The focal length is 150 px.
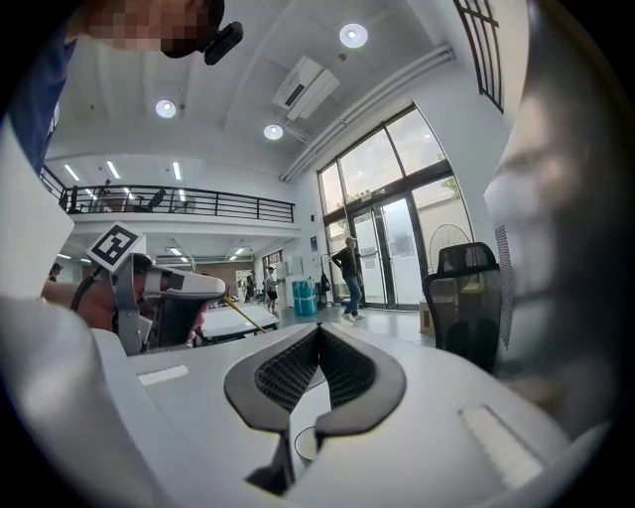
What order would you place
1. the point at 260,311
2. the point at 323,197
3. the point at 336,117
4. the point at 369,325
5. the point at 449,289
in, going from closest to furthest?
the point at 449,289, the point at 260,311, the point at 369,325, the point at 336,117, the point at 323,197

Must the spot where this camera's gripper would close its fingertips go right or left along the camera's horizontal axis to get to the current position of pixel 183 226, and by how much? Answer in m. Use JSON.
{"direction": "left", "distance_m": 3.310}

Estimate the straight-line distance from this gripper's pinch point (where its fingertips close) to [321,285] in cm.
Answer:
414.3

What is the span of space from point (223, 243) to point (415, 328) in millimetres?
5936

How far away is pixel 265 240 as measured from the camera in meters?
5.417

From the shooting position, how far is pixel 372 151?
10.690 feet

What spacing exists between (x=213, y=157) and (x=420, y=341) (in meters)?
6.616

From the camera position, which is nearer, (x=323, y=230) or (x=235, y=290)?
(x=323, y=230)

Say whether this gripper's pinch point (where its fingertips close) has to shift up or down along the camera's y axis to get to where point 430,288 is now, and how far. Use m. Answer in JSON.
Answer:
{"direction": "down", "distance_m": 0.165}

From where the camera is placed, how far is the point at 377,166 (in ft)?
10.448

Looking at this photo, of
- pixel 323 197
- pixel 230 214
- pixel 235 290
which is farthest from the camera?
pixel 235 290

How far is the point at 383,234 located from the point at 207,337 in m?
3.365

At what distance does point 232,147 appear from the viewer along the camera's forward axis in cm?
398.3

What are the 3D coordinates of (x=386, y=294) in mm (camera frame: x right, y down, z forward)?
(1485, 982, 3081)

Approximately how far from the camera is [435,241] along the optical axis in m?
2.313

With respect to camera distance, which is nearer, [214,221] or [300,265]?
[214,221]

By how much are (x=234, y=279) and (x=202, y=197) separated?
135.08 inches

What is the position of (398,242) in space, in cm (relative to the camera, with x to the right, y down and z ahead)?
(163.7, -15.3, 289.1)

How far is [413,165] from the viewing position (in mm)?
2517

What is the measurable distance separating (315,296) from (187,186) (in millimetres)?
4922

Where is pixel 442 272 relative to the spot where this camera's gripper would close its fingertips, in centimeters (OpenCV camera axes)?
(68.4, 7.1, 58.0)

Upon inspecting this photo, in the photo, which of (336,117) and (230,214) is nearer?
(336,117)

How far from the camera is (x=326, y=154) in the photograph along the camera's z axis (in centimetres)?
416.9

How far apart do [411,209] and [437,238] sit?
75.7 cm

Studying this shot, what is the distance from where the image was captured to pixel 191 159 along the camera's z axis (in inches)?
131.55

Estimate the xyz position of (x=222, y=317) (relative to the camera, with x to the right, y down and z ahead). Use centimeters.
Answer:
(-97.6, 68.8, 128.1)

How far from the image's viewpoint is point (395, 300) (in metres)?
2.917
